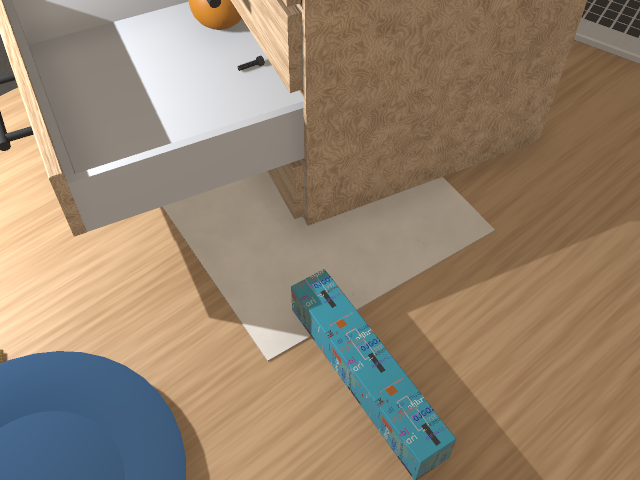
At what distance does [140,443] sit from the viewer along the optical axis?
65.6 cm

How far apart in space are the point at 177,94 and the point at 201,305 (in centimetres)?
22.1

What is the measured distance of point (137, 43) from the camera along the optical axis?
2.730 ft

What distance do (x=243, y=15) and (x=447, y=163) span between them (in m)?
0.276

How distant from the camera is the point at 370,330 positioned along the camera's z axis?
26.83 inches

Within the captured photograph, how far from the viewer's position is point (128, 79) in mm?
798

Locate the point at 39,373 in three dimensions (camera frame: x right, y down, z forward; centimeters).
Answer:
(-25.7, 12.2, 69.1)

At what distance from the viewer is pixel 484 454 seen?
66.2 centimetres

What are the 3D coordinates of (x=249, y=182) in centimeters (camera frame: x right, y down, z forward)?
(-7.9, -6.4, 84.3)

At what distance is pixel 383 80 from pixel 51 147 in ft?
0.968

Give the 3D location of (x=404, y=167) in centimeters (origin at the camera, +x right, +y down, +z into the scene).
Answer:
(9.0, -7.7, 80.3)

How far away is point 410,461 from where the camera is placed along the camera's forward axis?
2.070 ft

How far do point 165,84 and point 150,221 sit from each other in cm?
14.6

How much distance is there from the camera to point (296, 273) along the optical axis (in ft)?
2.531

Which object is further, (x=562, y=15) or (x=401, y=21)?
(x=562, y=15)

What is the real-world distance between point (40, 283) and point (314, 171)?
11.82 inches

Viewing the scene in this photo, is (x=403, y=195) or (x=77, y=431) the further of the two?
(x=403, y=195)

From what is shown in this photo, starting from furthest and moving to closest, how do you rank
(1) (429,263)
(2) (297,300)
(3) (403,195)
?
(3) (403,195), (1) (429,263), (2) (297,300)

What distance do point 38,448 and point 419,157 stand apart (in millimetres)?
465

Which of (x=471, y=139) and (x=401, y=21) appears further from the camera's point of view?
(x=471, y=139)

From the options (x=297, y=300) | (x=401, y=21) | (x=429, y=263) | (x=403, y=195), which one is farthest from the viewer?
(x=403, y=195)

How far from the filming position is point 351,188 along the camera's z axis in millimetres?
790

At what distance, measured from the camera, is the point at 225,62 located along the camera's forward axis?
2.671ft
